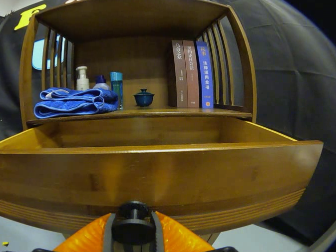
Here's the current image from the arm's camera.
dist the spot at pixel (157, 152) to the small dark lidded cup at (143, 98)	43cm.
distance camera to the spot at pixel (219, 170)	15cm.
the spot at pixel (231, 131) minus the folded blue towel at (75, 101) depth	10cm.
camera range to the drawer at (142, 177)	13cm.
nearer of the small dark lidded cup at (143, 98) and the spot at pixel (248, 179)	The spot at pixel (248, 179).
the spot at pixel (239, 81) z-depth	95cm.
